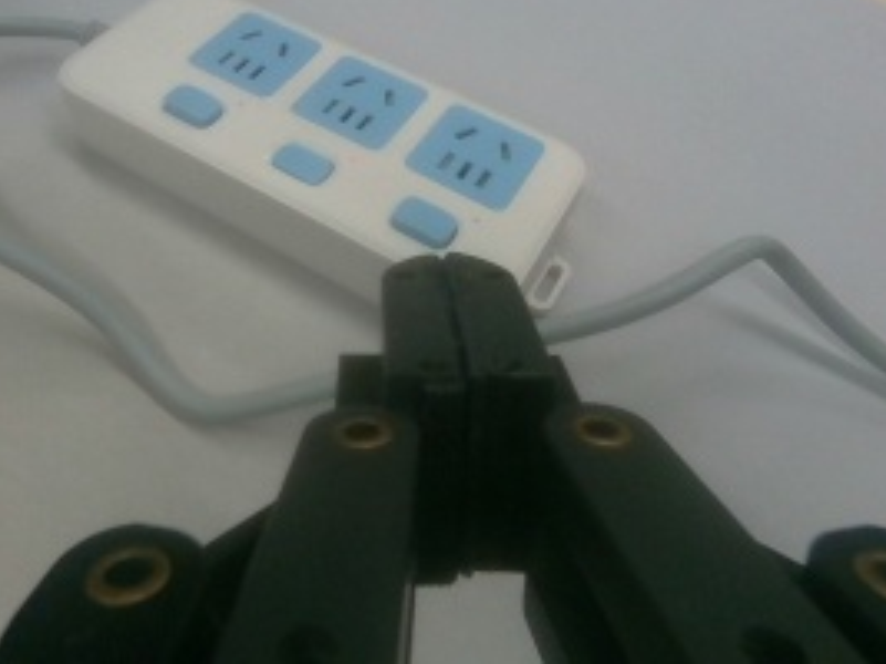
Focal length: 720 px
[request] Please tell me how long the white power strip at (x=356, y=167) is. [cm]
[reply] 17.6 cm
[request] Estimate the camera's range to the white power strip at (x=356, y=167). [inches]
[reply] 8.6 in
